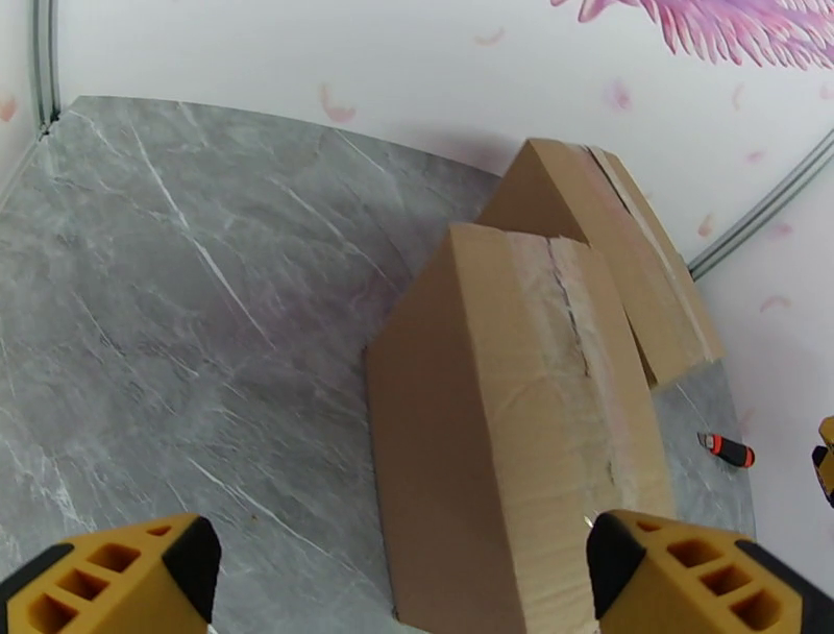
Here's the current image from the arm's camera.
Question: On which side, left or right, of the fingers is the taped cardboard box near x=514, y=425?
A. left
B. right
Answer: B. right

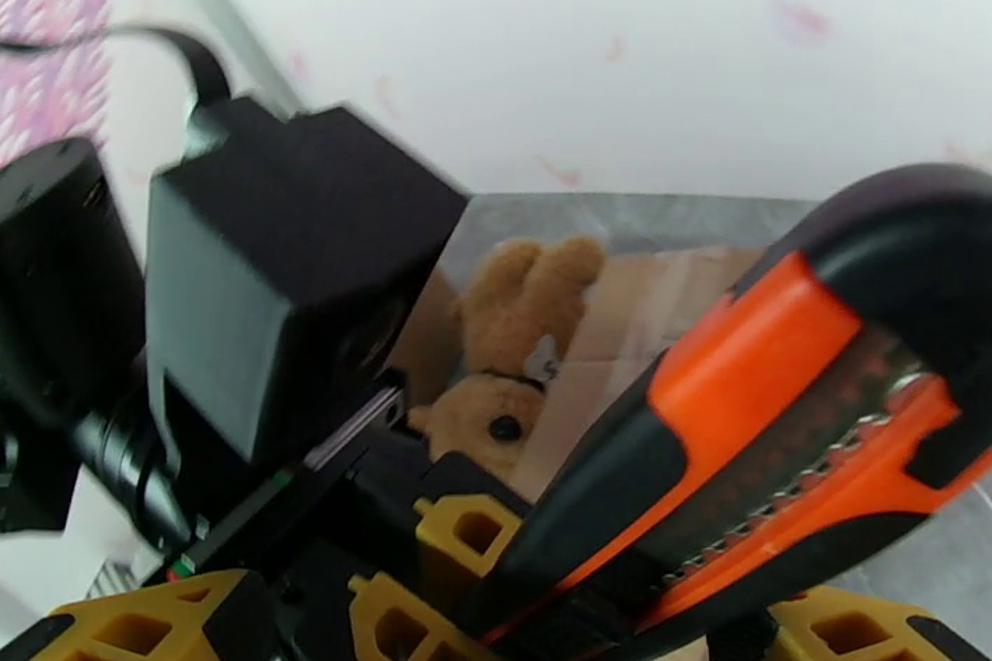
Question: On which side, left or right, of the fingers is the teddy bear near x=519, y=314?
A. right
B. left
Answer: A. right

